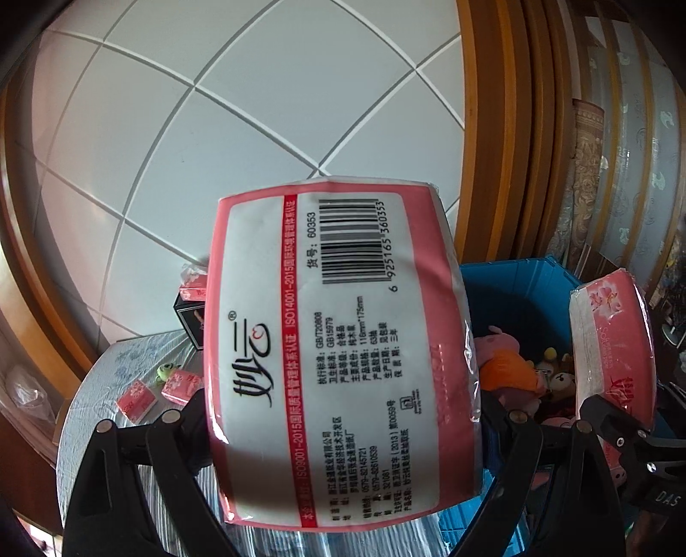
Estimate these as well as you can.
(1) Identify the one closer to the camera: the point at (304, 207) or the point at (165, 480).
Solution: The point at (165, 480).
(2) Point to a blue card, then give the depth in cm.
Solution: No blue card visible.
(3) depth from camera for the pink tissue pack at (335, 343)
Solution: 7.2 cm.
